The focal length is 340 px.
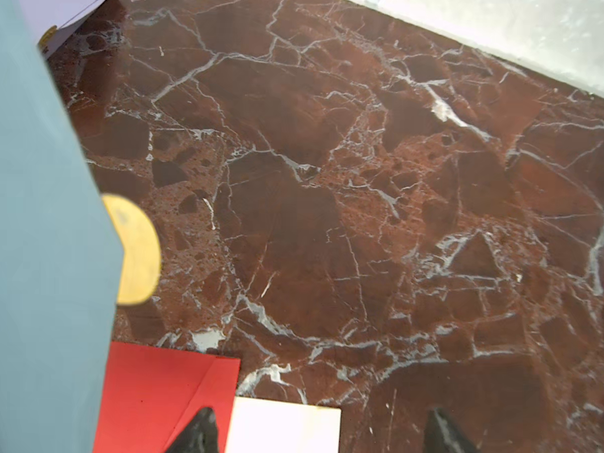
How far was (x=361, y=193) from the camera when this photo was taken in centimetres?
29.5

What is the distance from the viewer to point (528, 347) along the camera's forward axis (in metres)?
0.256

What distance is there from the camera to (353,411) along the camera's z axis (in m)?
0.230

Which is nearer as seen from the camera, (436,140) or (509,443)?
(509,443)

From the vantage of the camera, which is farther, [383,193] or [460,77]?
[460,77]

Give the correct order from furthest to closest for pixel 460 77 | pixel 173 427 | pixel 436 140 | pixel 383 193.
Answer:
1. pixel 460 77
2. pixel 436 140
3. pixel 383 193
4. pixel 173 427

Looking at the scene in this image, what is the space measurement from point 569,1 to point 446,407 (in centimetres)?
40.4

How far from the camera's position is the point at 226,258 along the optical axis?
0.263 meters

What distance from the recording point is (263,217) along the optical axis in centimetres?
27.8

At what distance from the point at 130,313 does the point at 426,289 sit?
0.221 meters

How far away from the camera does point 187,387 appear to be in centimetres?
22.6

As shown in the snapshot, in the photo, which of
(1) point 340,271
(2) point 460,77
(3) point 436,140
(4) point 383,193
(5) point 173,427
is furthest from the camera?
(2) point 460,77

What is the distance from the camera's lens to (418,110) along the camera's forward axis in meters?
0.336

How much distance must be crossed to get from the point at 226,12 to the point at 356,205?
0.793 feet

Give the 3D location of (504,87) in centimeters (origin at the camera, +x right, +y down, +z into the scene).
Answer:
(22.0, -14.1, 35.9)

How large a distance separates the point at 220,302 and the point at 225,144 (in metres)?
0.129

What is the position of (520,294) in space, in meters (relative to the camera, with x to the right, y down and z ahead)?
(0.182, 0.052, 0.272)

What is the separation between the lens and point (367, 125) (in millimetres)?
323

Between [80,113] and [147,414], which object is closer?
[147,414]

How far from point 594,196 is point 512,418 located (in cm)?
22.1

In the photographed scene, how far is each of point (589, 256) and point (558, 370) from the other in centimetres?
10.6

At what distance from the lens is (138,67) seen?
0.324 meters

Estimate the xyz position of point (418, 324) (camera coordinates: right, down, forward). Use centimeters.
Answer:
(9.0, 7.0, 25.6)
